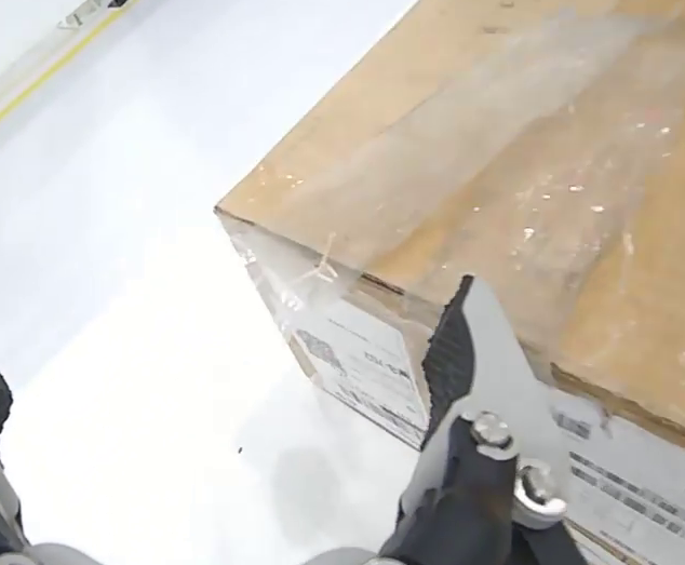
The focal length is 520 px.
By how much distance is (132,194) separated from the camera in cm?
159.9

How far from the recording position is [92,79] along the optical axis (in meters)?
2.175

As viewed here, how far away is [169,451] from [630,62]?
1.035ft

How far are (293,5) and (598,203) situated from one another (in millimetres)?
2161

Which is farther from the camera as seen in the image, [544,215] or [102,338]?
[102,338]

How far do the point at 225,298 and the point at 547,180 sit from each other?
26.1 cm

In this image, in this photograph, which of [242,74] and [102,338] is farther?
[242,74]

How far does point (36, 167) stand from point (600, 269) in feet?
7.096

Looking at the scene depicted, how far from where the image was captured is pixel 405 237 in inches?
7.66

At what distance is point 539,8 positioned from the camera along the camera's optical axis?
261 millimetres

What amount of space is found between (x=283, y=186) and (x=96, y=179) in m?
1.716

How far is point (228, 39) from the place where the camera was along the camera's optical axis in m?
2.032

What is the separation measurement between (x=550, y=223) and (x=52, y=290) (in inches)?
60.81

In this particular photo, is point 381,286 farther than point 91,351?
No

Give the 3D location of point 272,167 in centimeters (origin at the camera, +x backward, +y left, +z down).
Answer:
(-23.2, 3.0, -5.1)

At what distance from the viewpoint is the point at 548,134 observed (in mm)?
209

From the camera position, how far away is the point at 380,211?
0.655 ft

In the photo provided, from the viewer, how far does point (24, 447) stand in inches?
13.80

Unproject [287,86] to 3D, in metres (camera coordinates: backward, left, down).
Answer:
(-1.726, 0.171, -0.654)

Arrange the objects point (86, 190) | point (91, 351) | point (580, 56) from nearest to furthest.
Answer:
point (580, 56) → point (91, 351) → point (86, 190)

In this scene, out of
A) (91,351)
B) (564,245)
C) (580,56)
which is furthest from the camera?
(91,351)

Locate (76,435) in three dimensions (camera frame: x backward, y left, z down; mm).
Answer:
(-348, 190, 115)

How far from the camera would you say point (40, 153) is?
190.4cm
